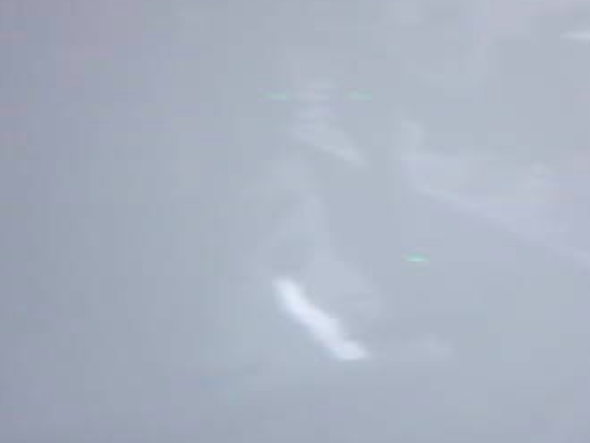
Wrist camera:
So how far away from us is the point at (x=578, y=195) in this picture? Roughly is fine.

Somewhere near 18 inches.

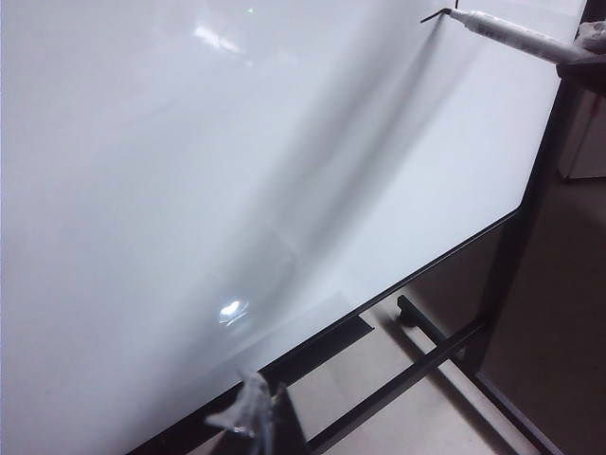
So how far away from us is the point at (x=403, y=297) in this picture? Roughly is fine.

Somewhere near 50 inches.

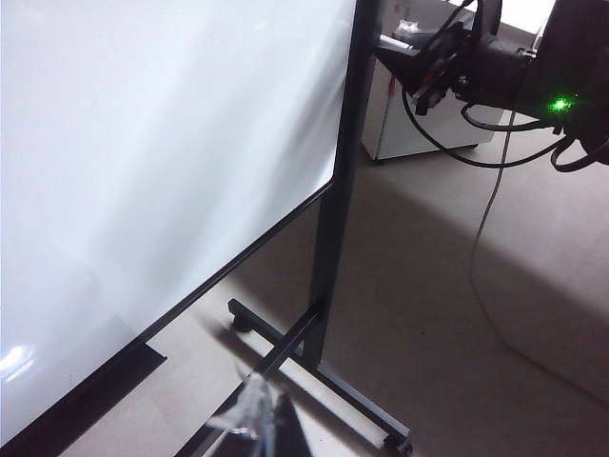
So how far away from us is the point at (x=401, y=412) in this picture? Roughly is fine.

Somewhere near 41 inches.

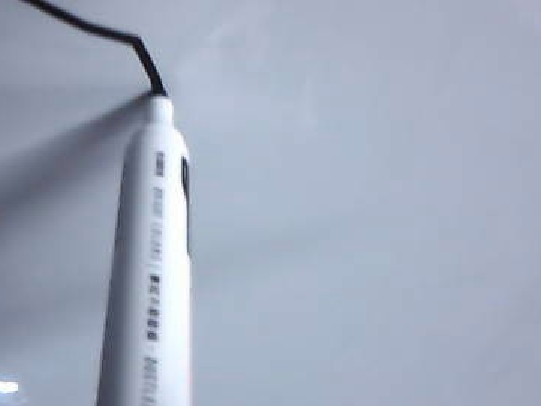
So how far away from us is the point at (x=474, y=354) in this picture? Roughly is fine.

Somewhere near 9 inches.

